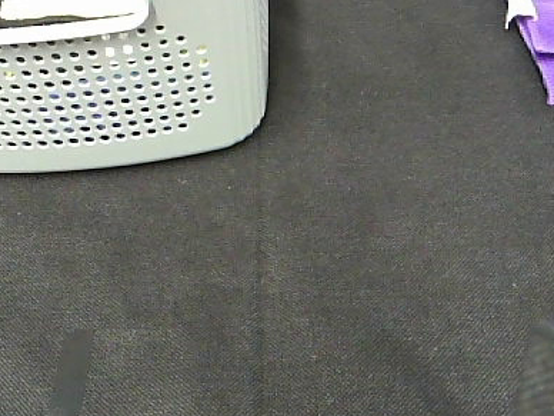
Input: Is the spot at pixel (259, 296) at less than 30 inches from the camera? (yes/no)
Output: yes
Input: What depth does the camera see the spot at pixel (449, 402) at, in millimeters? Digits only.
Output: 345
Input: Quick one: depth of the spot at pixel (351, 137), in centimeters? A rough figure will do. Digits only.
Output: 45
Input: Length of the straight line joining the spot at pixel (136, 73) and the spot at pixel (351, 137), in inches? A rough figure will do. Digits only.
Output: 6
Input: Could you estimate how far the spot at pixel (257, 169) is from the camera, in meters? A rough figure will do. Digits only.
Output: 0.44
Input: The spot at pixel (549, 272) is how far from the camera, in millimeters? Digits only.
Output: 385
